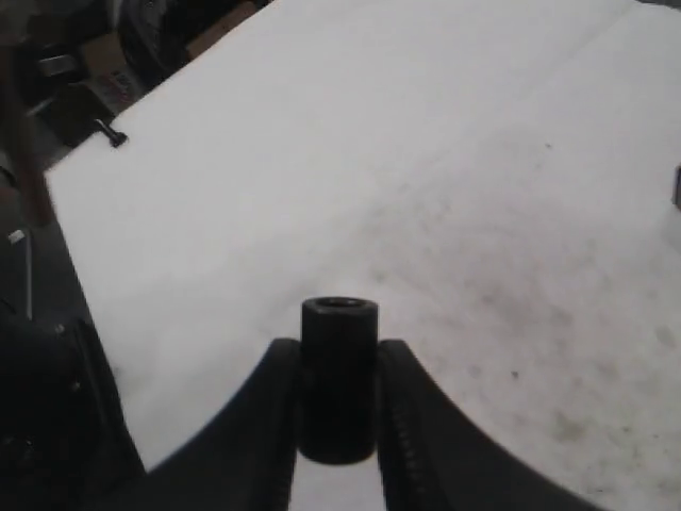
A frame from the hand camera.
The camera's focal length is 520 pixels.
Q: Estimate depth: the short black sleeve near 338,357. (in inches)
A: 4.2
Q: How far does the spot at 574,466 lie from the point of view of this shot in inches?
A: 12.0
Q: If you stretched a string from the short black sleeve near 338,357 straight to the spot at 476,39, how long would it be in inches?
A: 20.0
